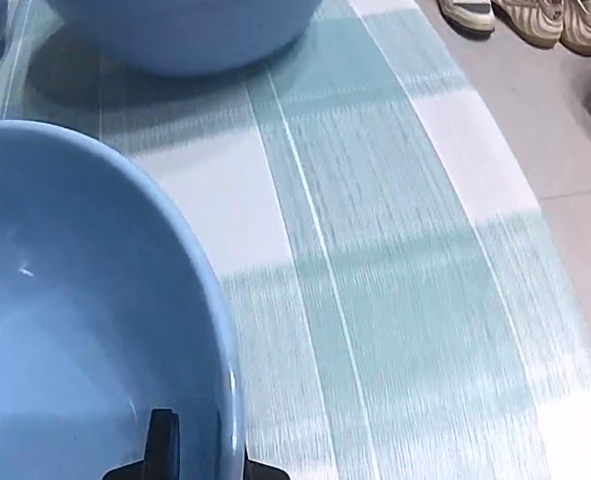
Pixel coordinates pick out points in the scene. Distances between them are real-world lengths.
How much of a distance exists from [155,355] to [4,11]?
27.1cm

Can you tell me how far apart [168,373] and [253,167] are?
11.0 centimetres

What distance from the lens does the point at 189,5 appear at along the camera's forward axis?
0.579 ft

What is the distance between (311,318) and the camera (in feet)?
0.593

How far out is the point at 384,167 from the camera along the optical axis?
21.5 centimetres

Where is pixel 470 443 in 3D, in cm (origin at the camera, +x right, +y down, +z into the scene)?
(6.1, 6.5, 15.4)

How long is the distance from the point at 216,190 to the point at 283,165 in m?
0.031

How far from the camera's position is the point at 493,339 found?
17.3cm

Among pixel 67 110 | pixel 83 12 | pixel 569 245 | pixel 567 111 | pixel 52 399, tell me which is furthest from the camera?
pixel 567 111

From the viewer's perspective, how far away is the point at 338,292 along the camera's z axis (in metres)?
0.186

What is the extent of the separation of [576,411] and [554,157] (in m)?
0.747

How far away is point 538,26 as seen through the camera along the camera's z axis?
897 millimetres

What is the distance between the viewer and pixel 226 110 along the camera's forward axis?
23.9cm

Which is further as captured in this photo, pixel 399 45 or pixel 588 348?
pixel 399 45

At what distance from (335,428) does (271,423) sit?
2.1cm

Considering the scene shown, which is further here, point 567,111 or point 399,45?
point 567,111

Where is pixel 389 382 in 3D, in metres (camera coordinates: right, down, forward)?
(0.033, 0.047, 0.167)

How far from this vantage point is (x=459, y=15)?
0.934m

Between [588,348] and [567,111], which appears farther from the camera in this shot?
[567,111]

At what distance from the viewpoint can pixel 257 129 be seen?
9.08 inches

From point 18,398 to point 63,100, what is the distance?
17.5 cm

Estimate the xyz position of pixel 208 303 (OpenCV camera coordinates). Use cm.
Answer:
(-1.6, 1.2, 9.5)

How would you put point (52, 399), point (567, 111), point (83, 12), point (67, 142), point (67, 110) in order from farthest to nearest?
point (567, 111), point (67, 110), point (83, 12), point (52, 399), point (67, 142)
